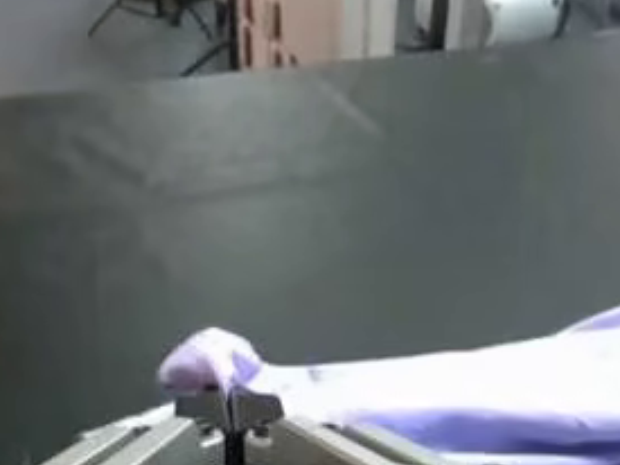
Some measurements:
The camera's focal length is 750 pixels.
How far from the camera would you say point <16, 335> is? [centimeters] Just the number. 33.5
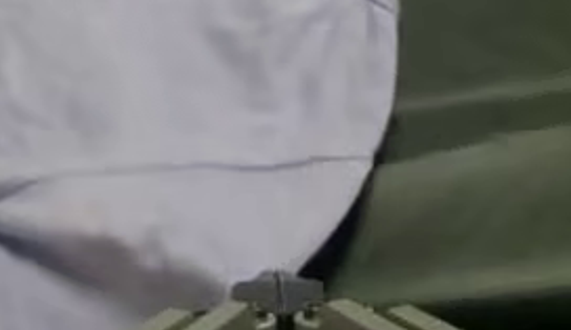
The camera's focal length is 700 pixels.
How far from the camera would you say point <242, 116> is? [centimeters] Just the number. 34.4
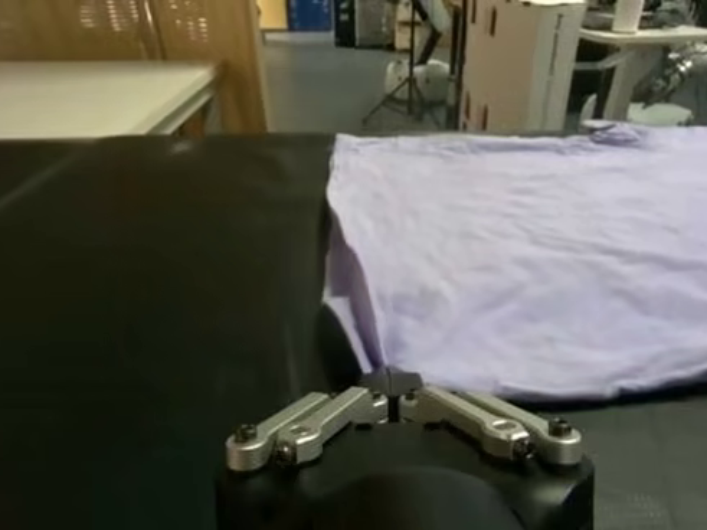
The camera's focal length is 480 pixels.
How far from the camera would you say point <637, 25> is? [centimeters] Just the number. 125.0
